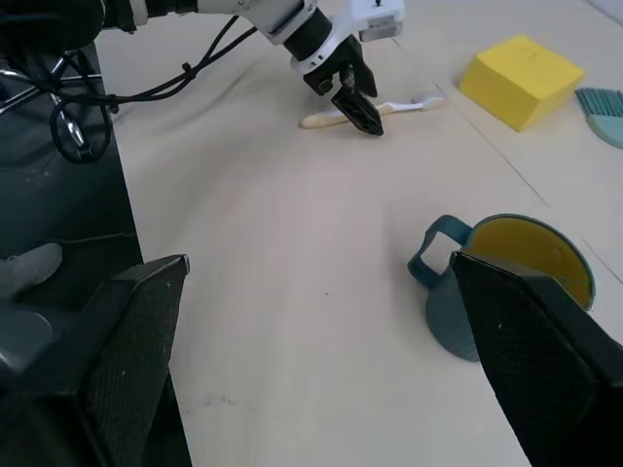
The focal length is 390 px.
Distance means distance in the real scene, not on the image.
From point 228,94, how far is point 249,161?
110 millimetres

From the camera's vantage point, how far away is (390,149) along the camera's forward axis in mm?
428

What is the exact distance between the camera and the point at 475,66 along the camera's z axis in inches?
18.19

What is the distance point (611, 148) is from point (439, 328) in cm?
36.0

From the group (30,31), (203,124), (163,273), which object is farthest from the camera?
(203,124)

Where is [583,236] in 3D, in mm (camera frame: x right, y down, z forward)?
(276, 4, 376)

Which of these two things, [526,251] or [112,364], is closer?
[112,364]

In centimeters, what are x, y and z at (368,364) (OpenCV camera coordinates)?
(4.7, 10.0, 29.0)

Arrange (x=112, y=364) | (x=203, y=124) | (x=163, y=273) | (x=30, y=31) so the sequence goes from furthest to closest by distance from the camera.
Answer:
(x=203, y=124), (x=30, y=31), (x=163, y=273), (x=112, y=364)

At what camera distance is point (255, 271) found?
1.079 feet

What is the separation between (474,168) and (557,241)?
184 millimetres

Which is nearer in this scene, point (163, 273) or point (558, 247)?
point (163, 273)

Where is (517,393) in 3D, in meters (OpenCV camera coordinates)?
(0.041, 0.031, 0.074)

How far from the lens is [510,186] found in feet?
1.34

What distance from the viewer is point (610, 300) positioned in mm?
338

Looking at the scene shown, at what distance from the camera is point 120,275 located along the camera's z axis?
8.0cm

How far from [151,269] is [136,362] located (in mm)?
22

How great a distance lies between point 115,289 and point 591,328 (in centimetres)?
8.5

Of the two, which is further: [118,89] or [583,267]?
[118,89]

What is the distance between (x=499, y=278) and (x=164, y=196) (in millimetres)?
343

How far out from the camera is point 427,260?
1.078ft

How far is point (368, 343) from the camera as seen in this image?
0.30 m

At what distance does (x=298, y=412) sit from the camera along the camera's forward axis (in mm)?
269
